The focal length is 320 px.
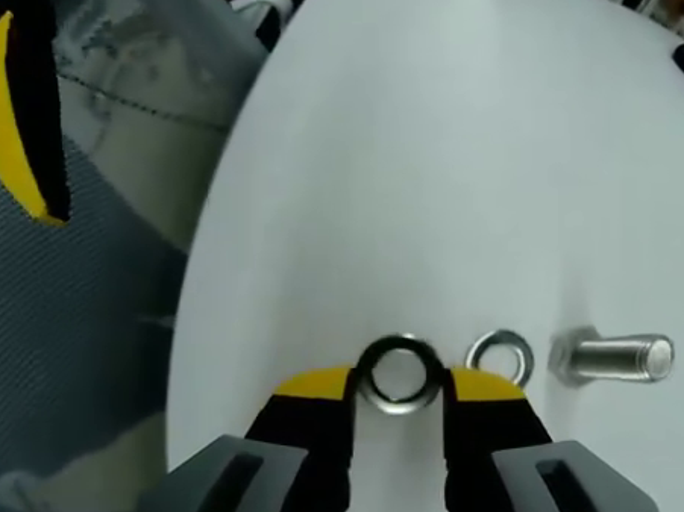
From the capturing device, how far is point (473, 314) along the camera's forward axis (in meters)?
0.14

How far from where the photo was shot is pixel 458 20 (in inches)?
7.68

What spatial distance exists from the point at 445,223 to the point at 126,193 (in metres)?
0.20

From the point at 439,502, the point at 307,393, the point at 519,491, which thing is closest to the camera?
the point at 519,491

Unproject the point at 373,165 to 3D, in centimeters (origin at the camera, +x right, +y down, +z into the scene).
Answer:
(1.7, -4.9, 17.1)

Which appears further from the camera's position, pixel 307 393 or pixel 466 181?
pixel 466 181

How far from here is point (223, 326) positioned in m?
0.16

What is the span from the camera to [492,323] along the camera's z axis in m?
0.14

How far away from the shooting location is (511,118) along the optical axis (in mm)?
166

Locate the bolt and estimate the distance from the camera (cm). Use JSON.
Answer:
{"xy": [618, 356], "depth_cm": 8.2}

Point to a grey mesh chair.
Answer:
(90, 162)

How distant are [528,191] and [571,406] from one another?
0.12m

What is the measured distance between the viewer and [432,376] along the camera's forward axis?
126 mm

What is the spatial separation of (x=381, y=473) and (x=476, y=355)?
0.08 metres

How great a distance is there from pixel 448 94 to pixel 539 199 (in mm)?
87

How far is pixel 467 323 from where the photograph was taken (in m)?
0.14

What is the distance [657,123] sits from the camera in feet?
0.48

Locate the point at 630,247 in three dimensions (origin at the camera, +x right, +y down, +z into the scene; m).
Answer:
(0.170, -0.001, 0.135)

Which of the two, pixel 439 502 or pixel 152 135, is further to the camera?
pixel 152 135
